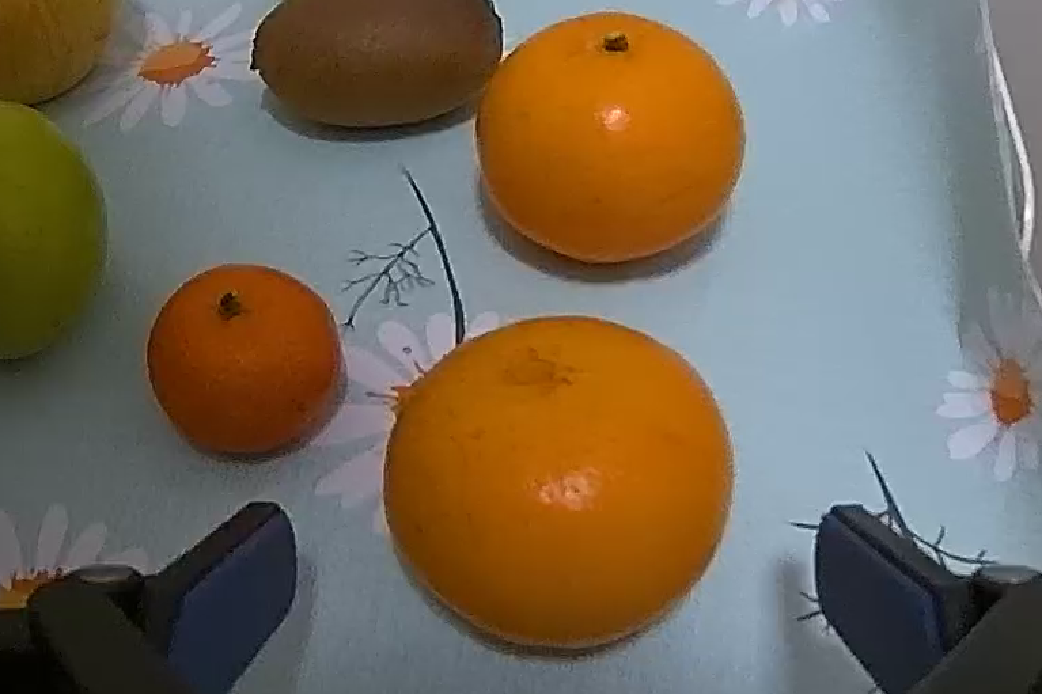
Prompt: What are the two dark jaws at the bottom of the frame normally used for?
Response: They're used to grip and pick up objects.

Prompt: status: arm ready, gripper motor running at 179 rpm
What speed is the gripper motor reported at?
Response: The gripper motor is reported at 179 rpm.

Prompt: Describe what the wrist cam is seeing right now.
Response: Several fruits, including orange citrus, a brown kiwi-like fruit and a partly visible green one, sit on a light blue daisy-print surface in front of two dark gripper fingers.

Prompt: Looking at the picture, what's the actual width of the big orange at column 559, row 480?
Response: approx. 0.059 m

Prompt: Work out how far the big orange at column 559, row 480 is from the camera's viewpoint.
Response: approx. 0.153 m

